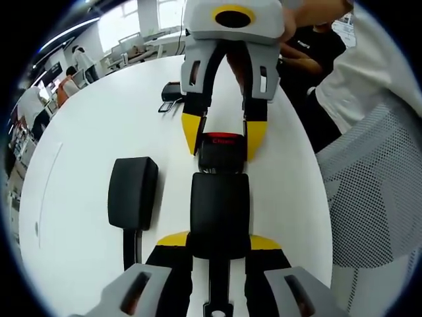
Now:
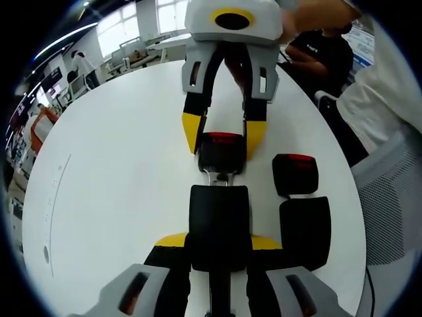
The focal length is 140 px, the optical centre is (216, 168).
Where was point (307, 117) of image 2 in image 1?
hidden
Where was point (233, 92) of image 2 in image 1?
hidden
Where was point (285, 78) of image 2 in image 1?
hidden
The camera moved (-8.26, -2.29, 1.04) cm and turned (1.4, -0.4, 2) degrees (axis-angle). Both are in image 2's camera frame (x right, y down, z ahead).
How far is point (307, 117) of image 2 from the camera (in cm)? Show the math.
Match in image 1: hidden, so can't triangulate
Estimated depth ≈ 21.9 cm
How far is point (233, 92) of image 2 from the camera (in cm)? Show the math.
Match in image 1: hidden, so can't triangulate
Estimated depth ≈ 24.7 cm
